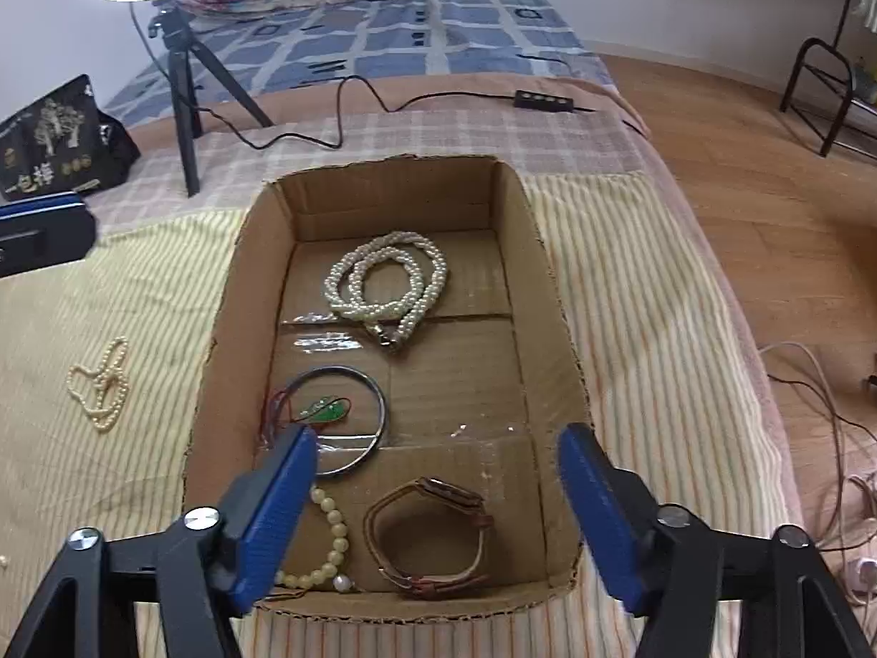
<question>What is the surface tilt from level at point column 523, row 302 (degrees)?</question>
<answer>77 deg</answer>
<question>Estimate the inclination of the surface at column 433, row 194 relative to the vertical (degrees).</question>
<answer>12 deg</answer>
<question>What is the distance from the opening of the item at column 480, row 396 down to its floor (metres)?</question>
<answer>0.055 m</answer>
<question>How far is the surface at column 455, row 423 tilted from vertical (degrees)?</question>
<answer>88 deg</answer>
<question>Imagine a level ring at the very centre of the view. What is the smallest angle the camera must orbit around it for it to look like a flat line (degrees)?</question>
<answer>56 deg</answer>
